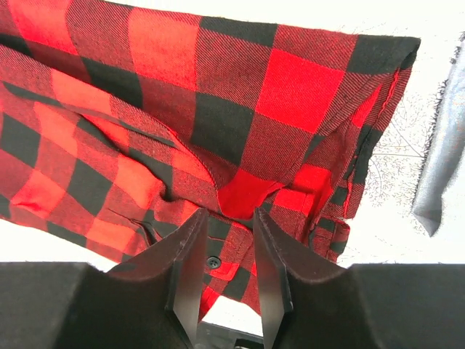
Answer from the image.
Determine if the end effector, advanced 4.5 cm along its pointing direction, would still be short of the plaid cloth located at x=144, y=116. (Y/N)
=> Y
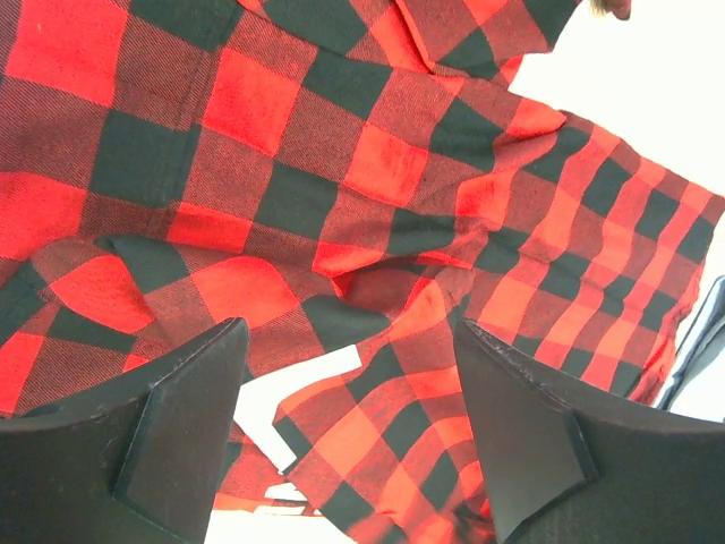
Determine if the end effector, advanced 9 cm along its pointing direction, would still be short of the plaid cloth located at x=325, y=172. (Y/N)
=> Y
